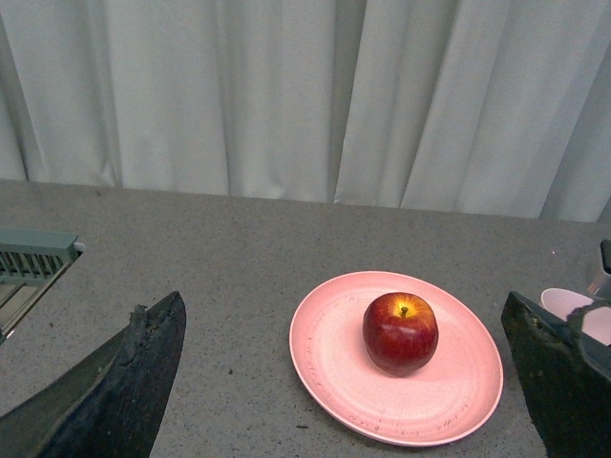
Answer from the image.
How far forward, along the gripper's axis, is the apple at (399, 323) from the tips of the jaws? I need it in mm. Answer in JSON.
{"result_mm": 200}
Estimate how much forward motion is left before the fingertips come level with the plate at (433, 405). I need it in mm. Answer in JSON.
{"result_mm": 161}
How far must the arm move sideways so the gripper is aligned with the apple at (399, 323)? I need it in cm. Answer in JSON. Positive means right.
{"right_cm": 8.2}
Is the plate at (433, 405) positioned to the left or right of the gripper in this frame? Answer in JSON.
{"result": "right"}
